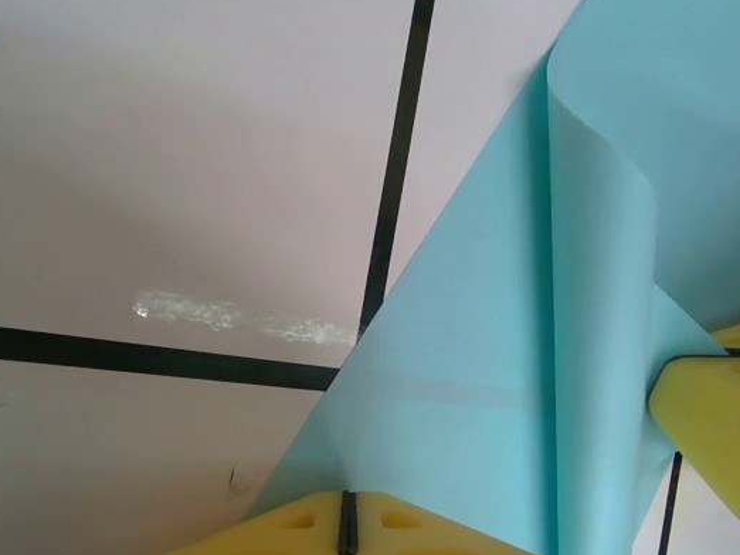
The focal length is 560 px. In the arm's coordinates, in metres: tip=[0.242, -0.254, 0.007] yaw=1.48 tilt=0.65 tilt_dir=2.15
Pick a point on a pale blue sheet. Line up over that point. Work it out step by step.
Pale blue sheet: pixel (486, 402)
Where the gripper would land: (343, 513)
Gap right in the image: about 0.032 m
Gap up in the image: about 0.015 m
Image right, in the arm's axes = (cos(yaw), sin(yaw)) = (cos(1.48), sin(1.48)) = (0.091, 0.996)
Image up, in the arm's axes = (-sin(yaw), cos(yaw)) = (-0.996, 0.091)
Move = gap right * image right + gap up * image up = 0.032 * (0.091, 0.996) + 0.015 * (-0.996, 0.091) = (-0.012, 0.033) m
Target = tip + move = (0.242, -0.254) + (-0.012, 0.033) = (0.230, -0.221) m
Length of the move = sqrt((-0.012)^2 + 0.033^2) = 0.035 m
Lined up before the move (within 0.02 m)? 0.035 >= 0.02, so no
